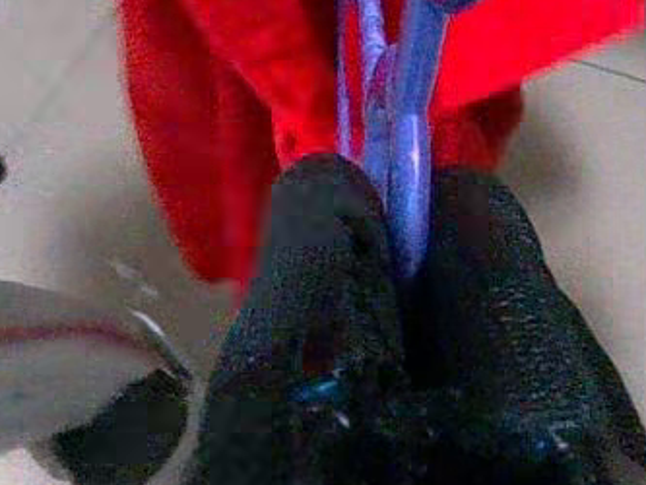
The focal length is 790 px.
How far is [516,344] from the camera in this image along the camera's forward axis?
0.06 m

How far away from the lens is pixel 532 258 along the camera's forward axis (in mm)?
73

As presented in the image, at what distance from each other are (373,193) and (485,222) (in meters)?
0.01

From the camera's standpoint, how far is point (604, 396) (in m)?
0.06

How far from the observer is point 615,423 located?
62 millimetres

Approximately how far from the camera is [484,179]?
8.2 centimetres

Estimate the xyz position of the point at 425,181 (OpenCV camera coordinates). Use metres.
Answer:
(0.010, -0.006, 0.079)

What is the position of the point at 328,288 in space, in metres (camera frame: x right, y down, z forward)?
(0.001, 0.004, 0.064)

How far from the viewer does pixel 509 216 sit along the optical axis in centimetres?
7.7

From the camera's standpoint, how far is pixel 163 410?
511 millimetres

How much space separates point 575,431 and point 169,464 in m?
0.50

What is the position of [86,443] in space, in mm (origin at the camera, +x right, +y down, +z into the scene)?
(-143, 120, 488)

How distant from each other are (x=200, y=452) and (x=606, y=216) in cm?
78.4

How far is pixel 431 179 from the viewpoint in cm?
8.4

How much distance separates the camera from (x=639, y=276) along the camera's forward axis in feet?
2.50
